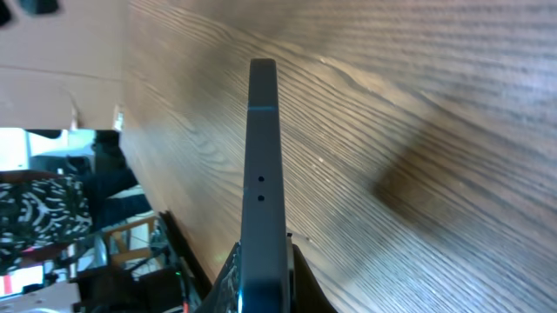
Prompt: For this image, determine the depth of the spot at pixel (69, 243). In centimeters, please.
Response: 163.1

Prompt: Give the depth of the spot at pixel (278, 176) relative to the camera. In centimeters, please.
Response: 8.2

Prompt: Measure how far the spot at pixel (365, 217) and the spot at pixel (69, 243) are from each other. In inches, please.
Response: 77.0

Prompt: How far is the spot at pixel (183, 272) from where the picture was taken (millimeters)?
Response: 446

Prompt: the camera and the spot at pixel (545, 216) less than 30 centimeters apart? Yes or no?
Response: yes

